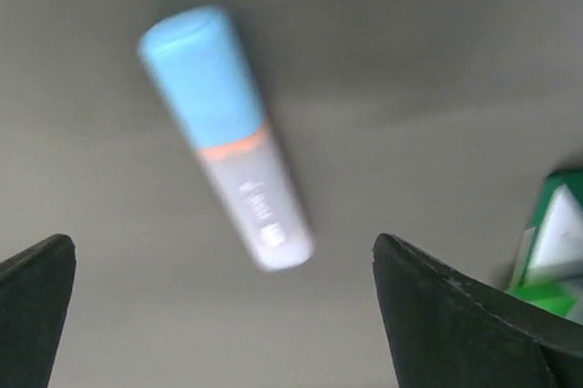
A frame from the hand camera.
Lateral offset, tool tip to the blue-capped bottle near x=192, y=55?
Left: 0.7 centimetres.

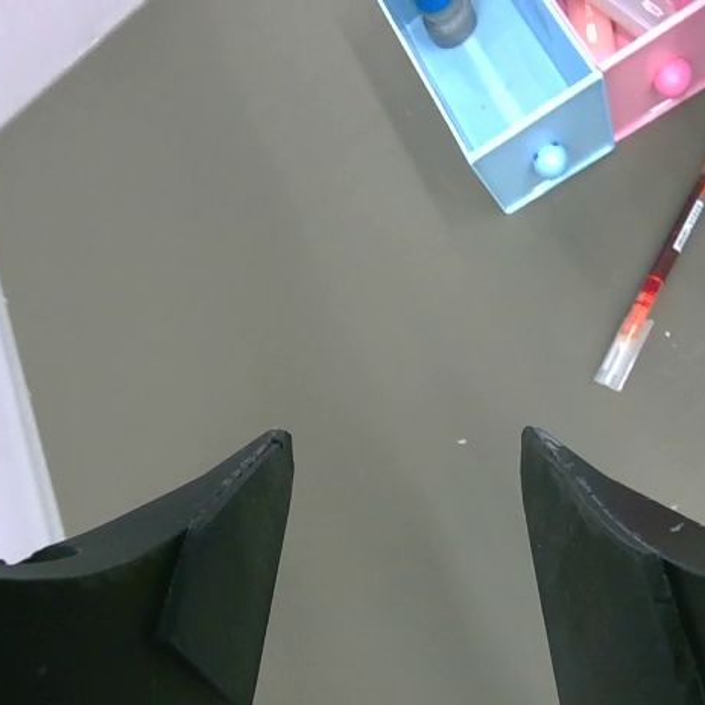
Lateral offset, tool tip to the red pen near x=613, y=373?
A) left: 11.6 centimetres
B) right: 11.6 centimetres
B)

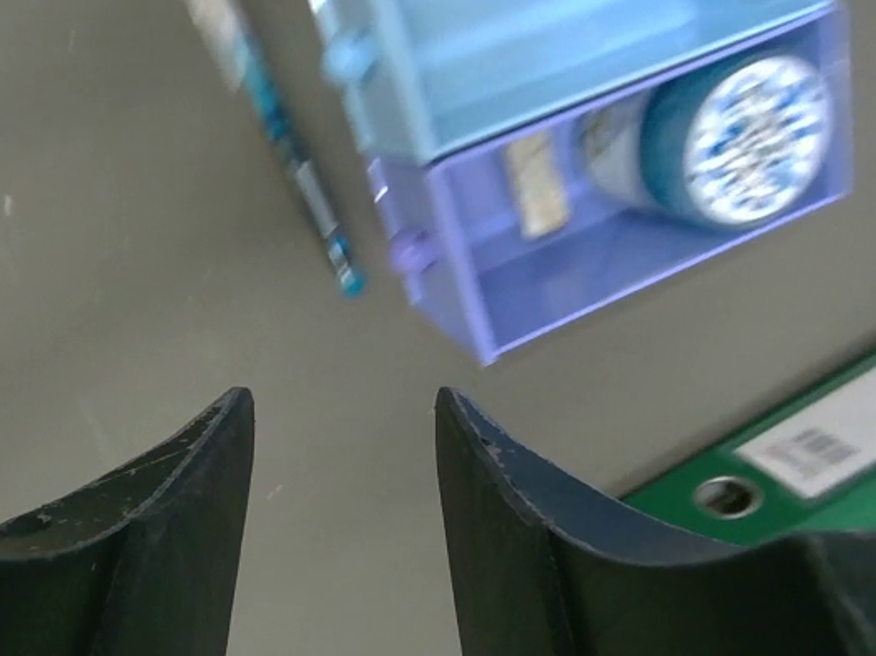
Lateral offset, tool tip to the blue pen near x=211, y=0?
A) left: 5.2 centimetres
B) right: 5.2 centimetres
A)

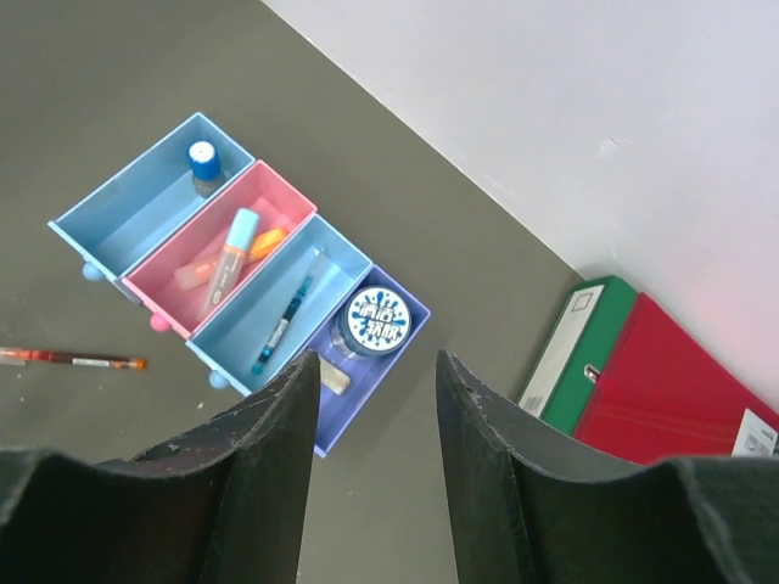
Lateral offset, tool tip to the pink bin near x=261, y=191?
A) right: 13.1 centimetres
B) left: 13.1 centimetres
B)

